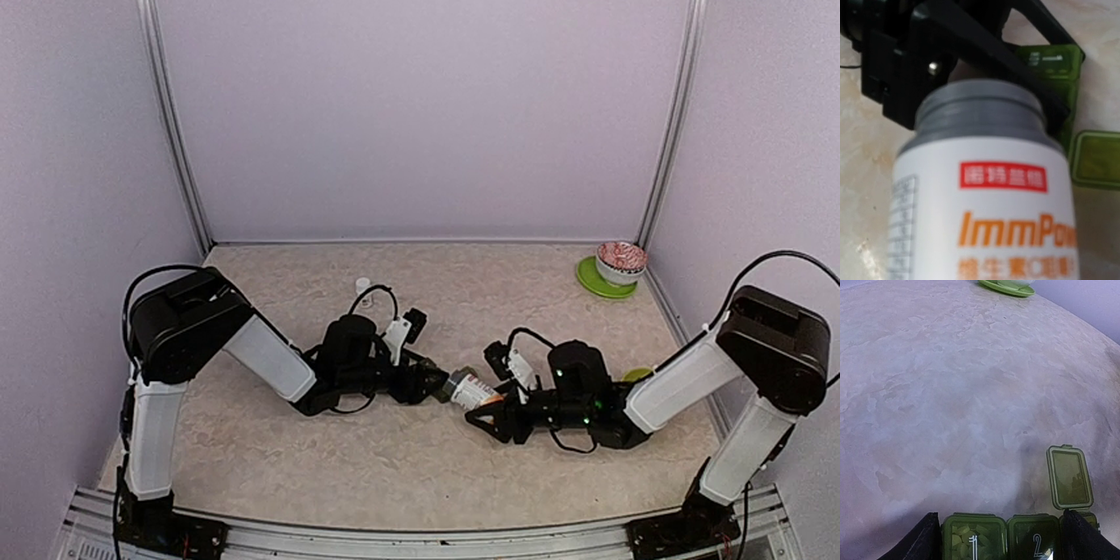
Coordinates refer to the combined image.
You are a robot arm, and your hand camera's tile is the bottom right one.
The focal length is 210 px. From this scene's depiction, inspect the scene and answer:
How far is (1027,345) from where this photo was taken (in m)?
0.25

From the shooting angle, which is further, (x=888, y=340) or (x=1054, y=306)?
(x=1054, y=306)

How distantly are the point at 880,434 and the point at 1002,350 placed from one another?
0.16 meters

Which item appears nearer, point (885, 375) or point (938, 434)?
point (938, 434)

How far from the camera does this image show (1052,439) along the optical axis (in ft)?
0.52

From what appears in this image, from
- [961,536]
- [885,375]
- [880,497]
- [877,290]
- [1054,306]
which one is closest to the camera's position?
[961,536]

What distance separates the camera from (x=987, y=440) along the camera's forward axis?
0.14 metres

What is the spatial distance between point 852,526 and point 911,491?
0.135 feet

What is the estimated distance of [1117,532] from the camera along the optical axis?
0.377ft

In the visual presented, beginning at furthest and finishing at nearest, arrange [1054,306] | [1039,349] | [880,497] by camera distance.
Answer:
[1054,306]
[1039,349]
[880,497]

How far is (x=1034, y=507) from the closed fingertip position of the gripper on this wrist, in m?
0.04

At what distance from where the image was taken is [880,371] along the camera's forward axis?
0.16 meters

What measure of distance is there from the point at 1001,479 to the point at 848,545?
0.10 metres

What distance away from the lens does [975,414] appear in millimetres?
156

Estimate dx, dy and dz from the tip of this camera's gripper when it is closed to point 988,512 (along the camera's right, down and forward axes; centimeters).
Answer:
(-0.6, 0.3, 1.8)

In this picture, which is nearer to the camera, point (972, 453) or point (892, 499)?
point (892, 499)

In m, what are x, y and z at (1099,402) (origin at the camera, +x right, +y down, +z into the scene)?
(0.138, -0.021, 0.212)

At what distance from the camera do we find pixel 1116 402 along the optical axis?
225 mm

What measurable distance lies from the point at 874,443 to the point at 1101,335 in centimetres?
50.4

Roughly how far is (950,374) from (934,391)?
0.03m

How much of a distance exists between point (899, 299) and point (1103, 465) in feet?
1.10

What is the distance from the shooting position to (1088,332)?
374 millimetres

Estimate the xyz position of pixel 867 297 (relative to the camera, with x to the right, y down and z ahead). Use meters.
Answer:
(-0.180, -0.189, 0.250)

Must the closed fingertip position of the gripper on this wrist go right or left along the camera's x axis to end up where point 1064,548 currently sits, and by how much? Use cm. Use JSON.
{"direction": "right", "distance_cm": 3.0}

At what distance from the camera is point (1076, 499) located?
104 mm

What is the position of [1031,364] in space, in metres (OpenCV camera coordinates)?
(0.056, -0.063, 0.220)

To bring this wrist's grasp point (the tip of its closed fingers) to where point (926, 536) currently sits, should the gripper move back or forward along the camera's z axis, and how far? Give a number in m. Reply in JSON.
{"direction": "back", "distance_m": 0.017}
